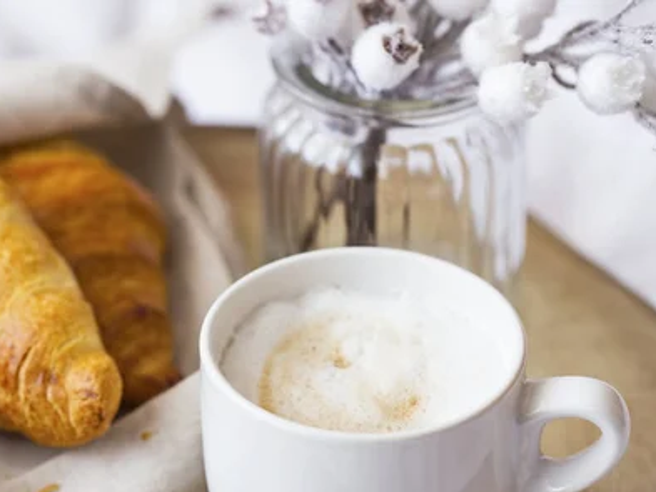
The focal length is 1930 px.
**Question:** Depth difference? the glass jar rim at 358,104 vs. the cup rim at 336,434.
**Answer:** 3.9 in.

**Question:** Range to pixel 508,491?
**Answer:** 20.9 in.

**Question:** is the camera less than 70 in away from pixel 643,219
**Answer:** Yes.

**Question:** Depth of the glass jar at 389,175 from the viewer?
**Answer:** 24.2 in.

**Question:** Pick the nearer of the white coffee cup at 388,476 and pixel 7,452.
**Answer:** The white coffee cup at 388,476.

